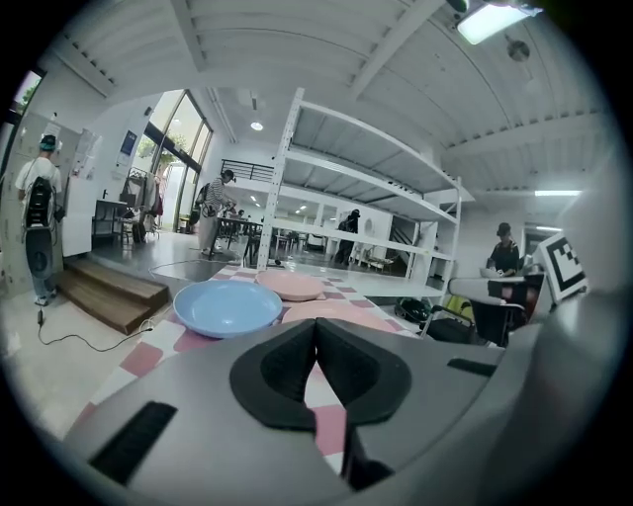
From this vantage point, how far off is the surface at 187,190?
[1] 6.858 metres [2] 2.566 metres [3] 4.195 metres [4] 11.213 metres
[3]
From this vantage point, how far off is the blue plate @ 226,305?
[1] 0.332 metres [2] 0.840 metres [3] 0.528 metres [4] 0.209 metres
[1]
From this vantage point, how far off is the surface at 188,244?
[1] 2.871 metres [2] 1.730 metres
[1]
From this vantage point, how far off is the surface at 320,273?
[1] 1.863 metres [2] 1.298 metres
[2]
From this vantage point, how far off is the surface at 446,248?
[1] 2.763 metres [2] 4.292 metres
[2]
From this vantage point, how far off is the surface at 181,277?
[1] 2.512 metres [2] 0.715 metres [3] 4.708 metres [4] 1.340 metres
[4]
